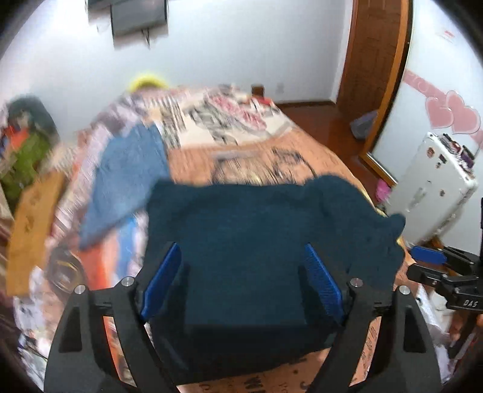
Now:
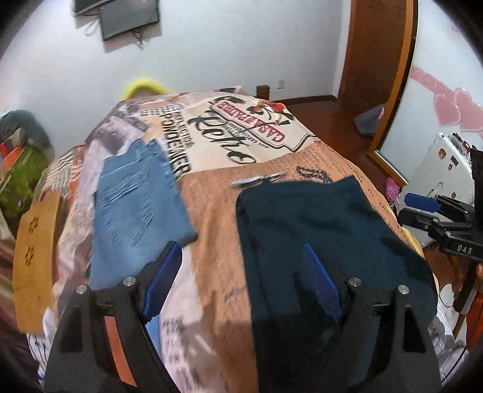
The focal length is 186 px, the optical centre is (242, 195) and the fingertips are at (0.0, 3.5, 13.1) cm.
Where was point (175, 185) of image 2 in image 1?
[165, 157]
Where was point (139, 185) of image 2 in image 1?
[134, 158]
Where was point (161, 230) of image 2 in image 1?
[148, 190]
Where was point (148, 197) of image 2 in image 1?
[141, 167]
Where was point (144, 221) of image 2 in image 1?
[135, 185]
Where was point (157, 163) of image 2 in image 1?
[152, 142]
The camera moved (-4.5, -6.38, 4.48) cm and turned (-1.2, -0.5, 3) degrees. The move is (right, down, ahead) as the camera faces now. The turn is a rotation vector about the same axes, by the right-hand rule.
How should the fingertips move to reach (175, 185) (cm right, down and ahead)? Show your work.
In image 1: (165, 157)
Lens distortion: too large to triangulate
Depth by eye: about 29.9 cm
Right of the camera: about -11.3 cm
Down from the camera: about -1.7 cm
Offset = (right, down, depth) - fingertips = (-11.3, -1.7, 29.9) - (0.0, 3.5, 13.1) = (-11.3, -5.2, 16.8) cm
Would the fingertips close on that exact spot? no
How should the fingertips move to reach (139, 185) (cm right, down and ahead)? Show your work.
In image 1: (134, 158)
Lens distortion: too large to triangulate
Depth by eye: about 30.8 cm
Right of the camera: about -19.3 cm
Down from the camera: about -1.9 cm
Offset = (right, down, depth) - fingertips = (-19.3, -1.9, 30.8) - (0.0, 3.5, 13.1) = (-19.3, -5.4, 17.7) cm
Would the fingertips close on that exact spot? no
